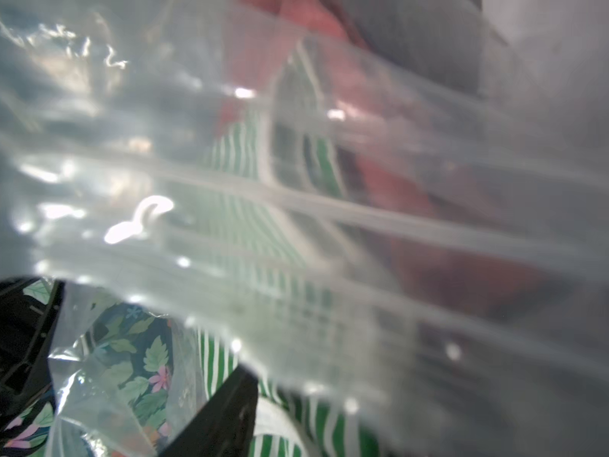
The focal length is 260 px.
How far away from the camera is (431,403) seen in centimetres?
7.4

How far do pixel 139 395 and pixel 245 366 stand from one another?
2.388 feet

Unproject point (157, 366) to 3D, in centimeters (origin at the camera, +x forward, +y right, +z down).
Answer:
(66.0, -35.4, 31.3)

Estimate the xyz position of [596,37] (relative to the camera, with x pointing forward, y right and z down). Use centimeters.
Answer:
(5.6, 7.2, -4.4)

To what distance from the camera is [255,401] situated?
0.100m

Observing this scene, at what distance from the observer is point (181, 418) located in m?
0.582

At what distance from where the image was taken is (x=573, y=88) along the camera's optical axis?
6.2cm

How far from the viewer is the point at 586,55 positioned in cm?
5.8

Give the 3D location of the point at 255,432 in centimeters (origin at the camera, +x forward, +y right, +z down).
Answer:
(11.2, -2.0, 8.1)

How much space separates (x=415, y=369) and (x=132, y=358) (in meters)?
0.731

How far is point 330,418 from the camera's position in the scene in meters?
0.094

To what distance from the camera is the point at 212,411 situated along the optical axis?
0.075 metres

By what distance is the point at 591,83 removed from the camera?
0.058m

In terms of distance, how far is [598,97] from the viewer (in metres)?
0.058
